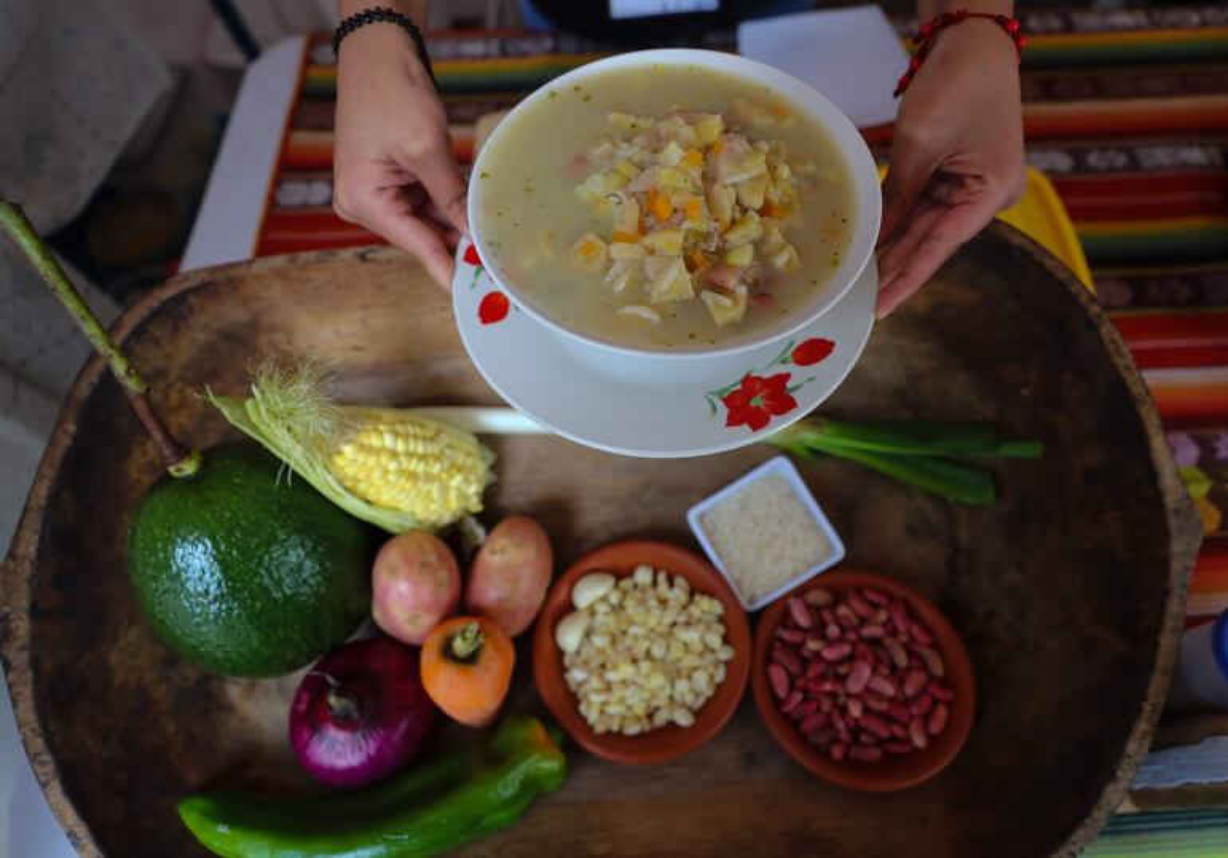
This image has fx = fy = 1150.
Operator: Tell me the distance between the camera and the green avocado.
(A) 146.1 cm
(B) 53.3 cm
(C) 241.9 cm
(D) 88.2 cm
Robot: (B) 53.3 cm
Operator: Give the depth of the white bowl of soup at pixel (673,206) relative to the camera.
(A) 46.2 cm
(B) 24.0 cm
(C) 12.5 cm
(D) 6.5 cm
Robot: (A) 46.2 cm
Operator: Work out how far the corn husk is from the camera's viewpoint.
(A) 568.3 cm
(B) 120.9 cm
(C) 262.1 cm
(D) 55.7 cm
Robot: (D) 55.7 cm
